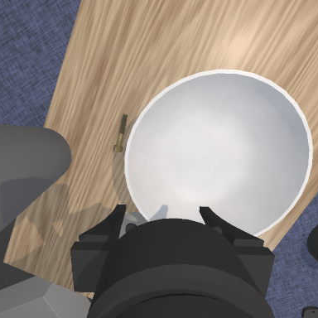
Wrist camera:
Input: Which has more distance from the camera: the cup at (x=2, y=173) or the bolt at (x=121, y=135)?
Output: the bolt
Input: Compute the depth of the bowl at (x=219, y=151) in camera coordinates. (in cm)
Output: approx. 19.6 cm
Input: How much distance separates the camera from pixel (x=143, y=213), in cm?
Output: approx. 17.2 cm
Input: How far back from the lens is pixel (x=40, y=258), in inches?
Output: approx. 9.3 in
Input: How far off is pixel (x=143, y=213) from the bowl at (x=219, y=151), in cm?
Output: approx. 10.4 cm
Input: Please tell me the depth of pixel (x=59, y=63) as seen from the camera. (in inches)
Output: approx. 7.0 in
